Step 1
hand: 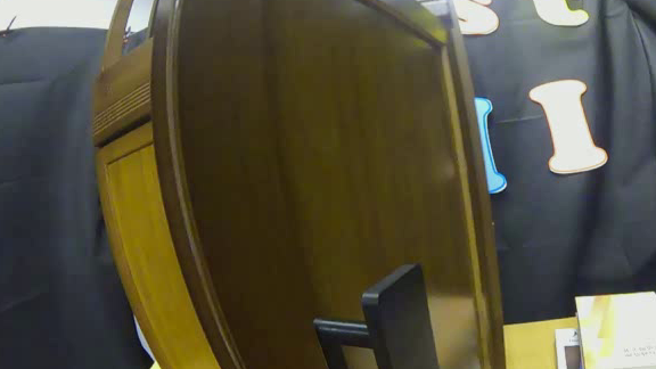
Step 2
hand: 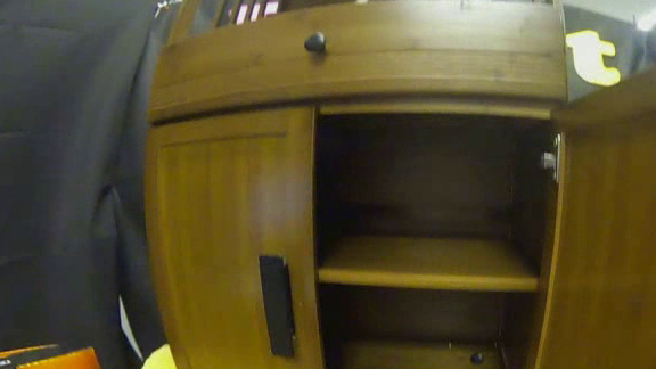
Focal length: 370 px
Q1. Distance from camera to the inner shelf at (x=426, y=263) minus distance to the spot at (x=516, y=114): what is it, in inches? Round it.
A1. Approximately 3 inches

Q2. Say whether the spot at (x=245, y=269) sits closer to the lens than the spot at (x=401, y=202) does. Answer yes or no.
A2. Yes

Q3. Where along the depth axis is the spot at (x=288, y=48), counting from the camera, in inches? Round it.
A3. Approximately 17 inches

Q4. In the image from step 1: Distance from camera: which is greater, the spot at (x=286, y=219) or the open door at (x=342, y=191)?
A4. The open door at (x=342, y=191)

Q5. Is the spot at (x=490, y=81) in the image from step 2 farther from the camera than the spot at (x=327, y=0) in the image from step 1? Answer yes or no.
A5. Yes

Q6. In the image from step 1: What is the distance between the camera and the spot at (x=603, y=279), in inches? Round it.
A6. Approximately 30 inches

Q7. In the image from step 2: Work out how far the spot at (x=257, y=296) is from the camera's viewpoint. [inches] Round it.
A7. Approximately 18 inches

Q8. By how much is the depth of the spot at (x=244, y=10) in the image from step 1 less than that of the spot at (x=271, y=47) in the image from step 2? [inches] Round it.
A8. 12 inches

